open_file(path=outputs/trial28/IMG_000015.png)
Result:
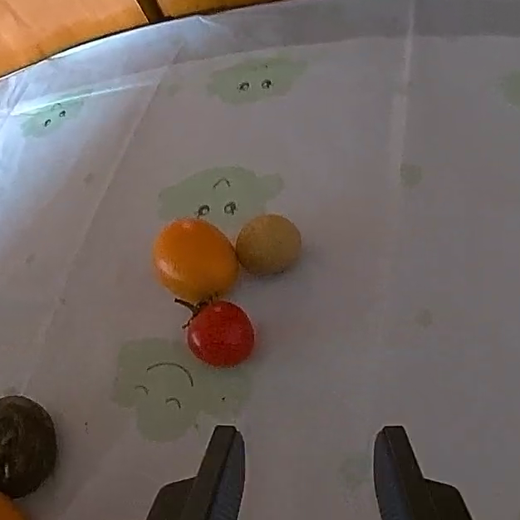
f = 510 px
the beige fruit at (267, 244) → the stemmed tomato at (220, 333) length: 4.2 cm
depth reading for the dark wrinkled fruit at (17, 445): 18.3 cm
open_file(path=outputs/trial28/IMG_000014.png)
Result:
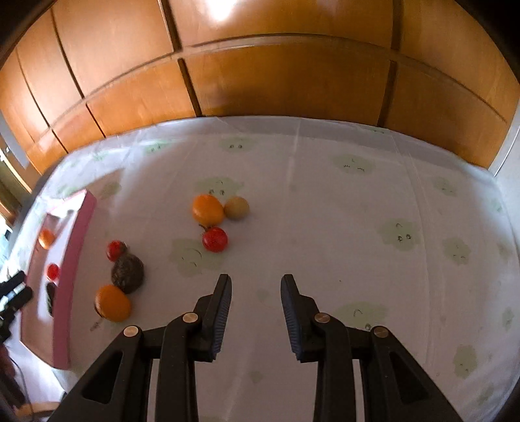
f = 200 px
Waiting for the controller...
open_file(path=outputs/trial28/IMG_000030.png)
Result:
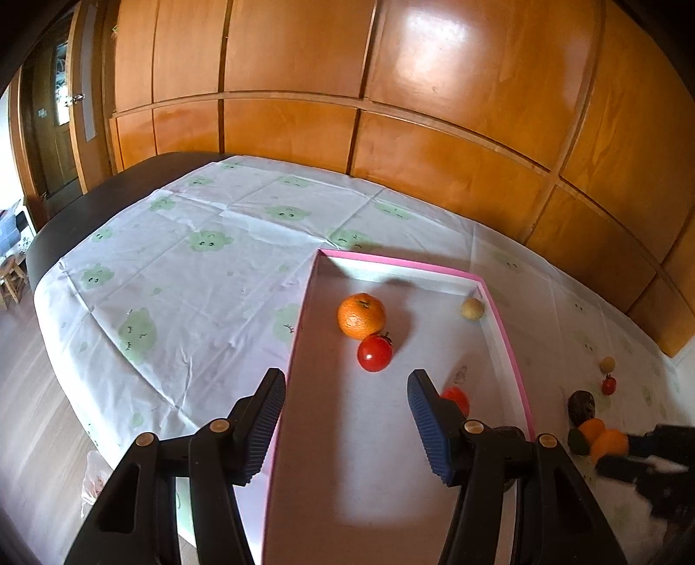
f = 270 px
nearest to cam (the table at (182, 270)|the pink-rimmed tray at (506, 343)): The pink-rimmed tray
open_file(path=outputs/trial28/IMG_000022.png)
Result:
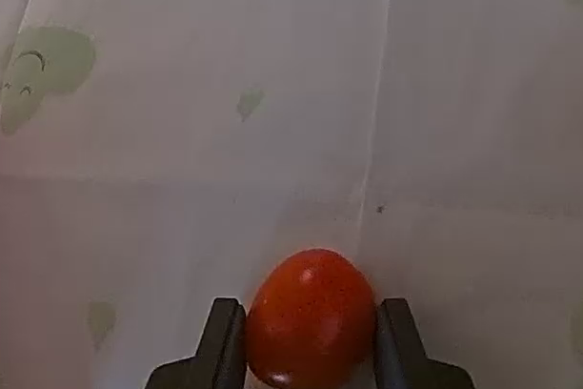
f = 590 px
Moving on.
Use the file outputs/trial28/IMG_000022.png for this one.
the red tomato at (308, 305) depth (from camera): 10.7 cm
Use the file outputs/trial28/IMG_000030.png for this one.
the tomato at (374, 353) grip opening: 2.8 cm
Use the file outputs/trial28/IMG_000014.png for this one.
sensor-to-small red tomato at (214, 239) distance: 19.2 cm
